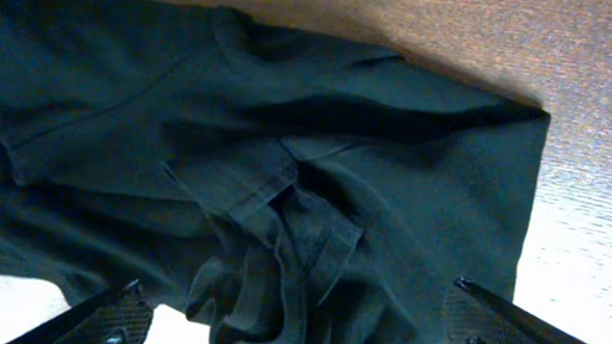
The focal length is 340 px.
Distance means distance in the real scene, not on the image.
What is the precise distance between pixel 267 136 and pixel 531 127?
0.419 feet

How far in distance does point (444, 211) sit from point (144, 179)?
0.177 m

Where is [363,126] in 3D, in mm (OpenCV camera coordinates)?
(30, -24, 181)

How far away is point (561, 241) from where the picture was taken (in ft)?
0.578

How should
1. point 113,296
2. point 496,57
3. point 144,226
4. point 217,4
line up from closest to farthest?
point 113,296 < point 496,57 < point 217,4 < point 144,226

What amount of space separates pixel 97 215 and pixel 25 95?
0.292ft

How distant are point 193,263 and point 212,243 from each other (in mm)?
17

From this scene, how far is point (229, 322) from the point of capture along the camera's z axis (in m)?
0.180

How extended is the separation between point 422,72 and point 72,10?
0.203 meters

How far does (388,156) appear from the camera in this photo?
0.541ft

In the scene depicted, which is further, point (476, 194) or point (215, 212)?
point (215, 212)

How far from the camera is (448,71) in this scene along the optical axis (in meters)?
0.167

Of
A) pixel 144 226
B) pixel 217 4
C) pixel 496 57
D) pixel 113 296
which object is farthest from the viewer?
pixel 144 226

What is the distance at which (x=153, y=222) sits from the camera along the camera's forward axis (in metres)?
0.223

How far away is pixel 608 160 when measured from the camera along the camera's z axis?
0.160 metres

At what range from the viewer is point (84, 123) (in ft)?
0.686

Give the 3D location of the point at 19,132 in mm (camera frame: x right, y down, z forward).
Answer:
(-190, -26, 216)

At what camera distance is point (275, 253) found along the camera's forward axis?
0.183 m

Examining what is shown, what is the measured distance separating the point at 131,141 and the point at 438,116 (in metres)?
0.181

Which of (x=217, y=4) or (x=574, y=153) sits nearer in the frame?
(x=574, y=153)

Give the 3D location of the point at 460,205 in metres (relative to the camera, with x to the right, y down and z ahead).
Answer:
(0.075, 0.016, 0.164)

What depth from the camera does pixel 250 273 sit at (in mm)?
184

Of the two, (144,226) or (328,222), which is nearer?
(328,222)
